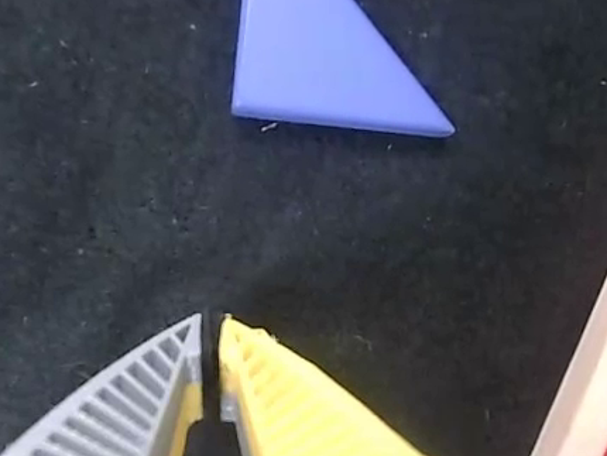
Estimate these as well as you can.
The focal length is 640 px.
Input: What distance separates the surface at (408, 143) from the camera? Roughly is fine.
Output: 151 millimetres.
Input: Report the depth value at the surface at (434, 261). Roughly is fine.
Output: 151 millimetres.
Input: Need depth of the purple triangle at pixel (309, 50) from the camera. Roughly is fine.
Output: 143 millimetres.
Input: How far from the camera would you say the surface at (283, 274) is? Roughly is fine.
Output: 146 millimetres.
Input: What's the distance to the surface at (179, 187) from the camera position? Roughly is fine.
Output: 143 millimetres.
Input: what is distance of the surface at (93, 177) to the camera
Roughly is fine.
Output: 140 millimetres.
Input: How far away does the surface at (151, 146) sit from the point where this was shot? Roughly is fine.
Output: 143 millimetres.
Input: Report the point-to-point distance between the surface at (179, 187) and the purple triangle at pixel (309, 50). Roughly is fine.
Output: 42 millimetres.
